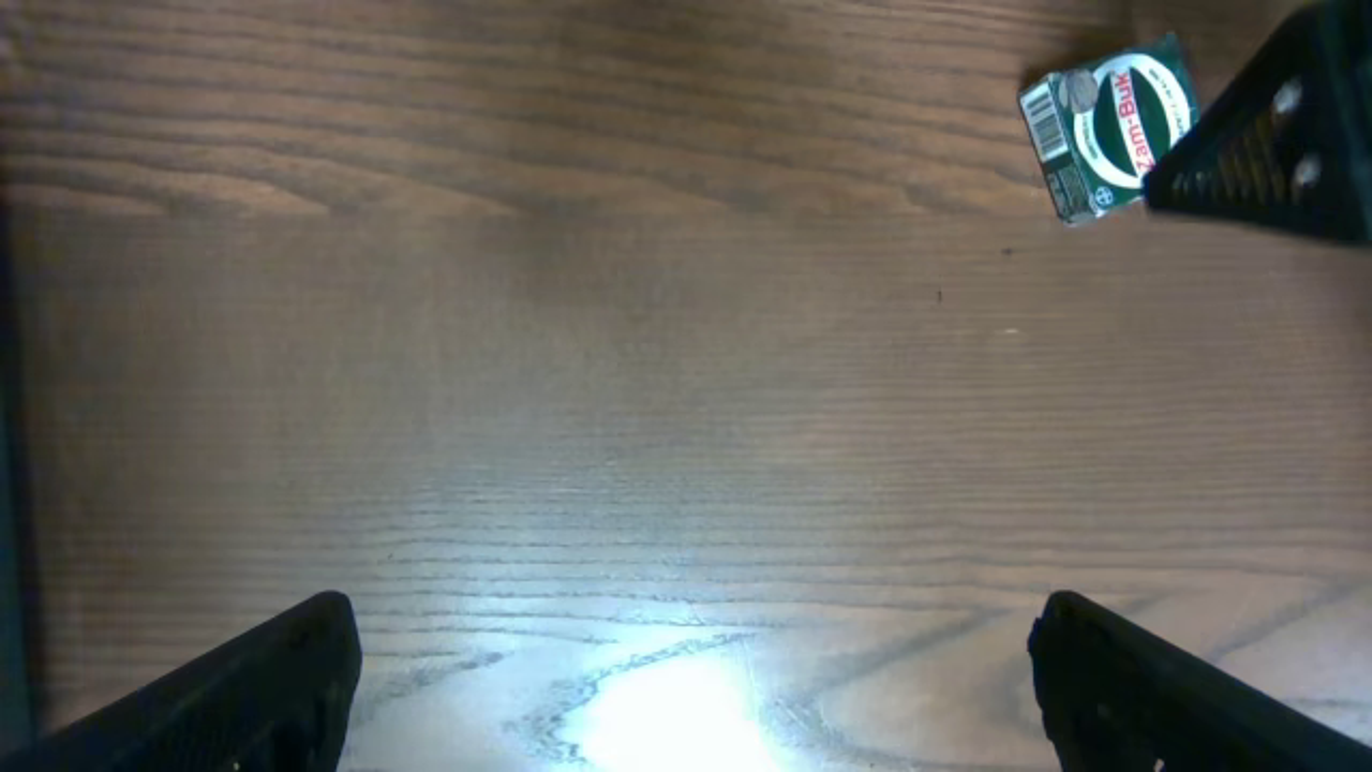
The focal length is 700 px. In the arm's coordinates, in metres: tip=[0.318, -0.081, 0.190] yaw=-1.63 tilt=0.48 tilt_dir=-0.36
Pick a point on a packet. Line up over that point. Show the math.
Packet: at (1105, 131)
Where the gripper would land: (615, 466)
Offset right in the picture ~ 0.200 m
Offset up in the picture ~ 0.142 m
Picture right, in the arm's axes = (cos(yaw), sin(yaw)) = (cos(-1.63), sin(-1.63)) = (-0.059, -0.998)
Picture up, in the arm's axes = (-sin(yaw), cos(yaw)) = (0.998, -0.059)
Move = offset right * picture right + offset up * picture up = 0.200 * (-0.059, -0.998) + 0.142 * (0.998, -0.059) = (0.130, -0.208) m
Target = tip + move = (0.318, -0.081) + (0.130, -0.208) = (0.448, -0.289) m
Length of the move = sqrt(0.130**2 + (-0.208)**2) = 0.245 m
Lined up already (within 0.02 m)? 0.245 >= 0.02, so no
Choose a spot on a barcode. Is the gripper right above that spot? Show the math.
Barcode: at (1047, 119)
Where the gripper would land: (615, 466)
Offset right in the picture ~ 0.184 m
Offset up in the picture ~ 0.152 m
Picture right, in the arm's axes = (cos(yaw), sin(yaw)) = (cos(-1.63), sin(-1.63)) = (-0.059, -0.998)
Picture up, in the arm's axes = (-sin(yaw), cos(yaw)) = (0.998, -0.059)
Move = offset right * picture right + offset up * picture up = 0.184 * (-0.059, -0.998) + 0.152 * (0.998, -0.059) = (0.141, -0.193) m
Target = tip + move = (0.318, -0.081) + (0.141, -0.193) = (0.459, -0.274) m
Length of the move = sqrt(0.141**2 + (-0.193)**2) = 0.239 m
Lined up (within 0.02 m)? 0.239 >= 0.02, so no
